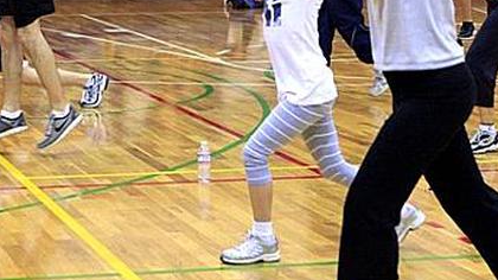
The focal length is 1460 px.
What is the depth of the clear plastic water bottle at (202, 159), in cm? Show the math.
Endpoints: (204, 140), (204, 183)
Actual size ≈ 24.5 cm
Apparent size = 183 − 140 = 43 px
Depth = focal length × actual size / apparent size = 1460 × 24.5 / 43 = 831.9 cm
